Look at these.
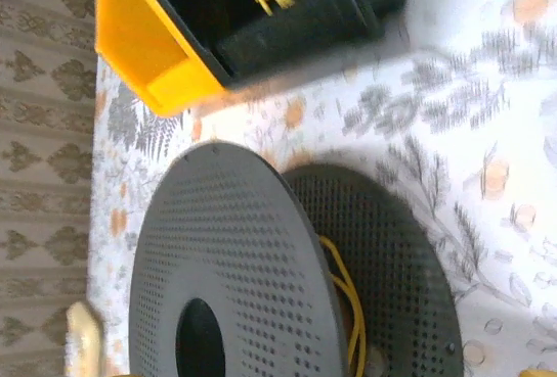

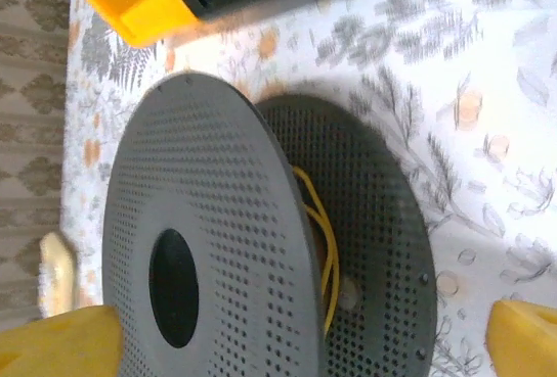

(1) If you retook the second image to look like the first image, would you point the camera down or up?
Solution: Up.
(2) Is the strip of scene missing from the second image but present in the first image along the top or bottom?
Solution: Top.
